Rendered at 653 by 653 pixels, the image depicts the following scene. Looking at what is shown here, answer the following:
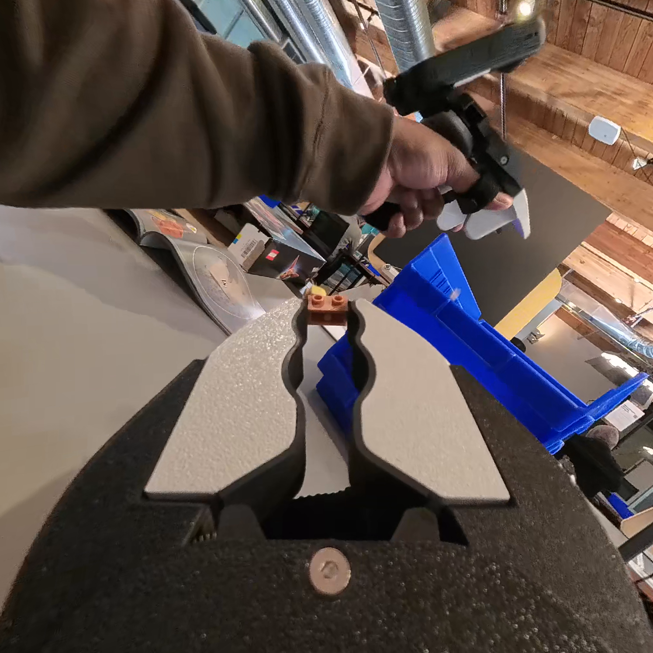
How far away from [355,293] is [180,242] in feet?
14.088

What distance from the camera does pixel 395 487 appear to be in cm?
6.8

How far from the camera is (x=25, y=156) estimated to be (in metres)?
0.198

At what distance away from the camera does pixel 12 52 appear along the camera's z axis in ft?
0.581

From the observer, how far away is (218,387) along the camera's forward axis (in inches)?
3.39

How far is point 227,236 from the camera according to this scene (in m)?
0.686

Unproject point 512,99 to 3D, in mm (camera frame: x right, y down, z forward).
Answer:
(2251, -2755, 4246)

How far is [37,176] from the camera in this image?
0.684 ft

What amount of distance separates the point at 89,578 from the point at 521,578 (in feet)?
0.205

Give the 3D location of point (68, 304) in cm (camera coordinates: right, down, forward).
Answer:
(-18.0, -1.6, 24.6)

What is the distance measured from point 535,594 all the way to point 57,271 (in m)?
0.327

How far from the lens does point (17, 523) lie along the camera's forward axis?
136mm

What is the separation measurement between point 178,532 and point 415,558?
0.124 feet

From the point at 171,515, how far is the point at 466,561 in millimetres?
48

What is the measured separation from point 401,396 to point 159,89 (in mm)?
233

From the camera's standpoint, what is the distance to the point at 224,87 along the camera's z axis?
0.225 m

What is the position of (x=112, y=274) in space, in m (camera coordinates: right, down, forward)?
(-0.189, -0.046, 0.313)

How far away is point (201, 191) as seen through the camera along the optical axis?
0.257m
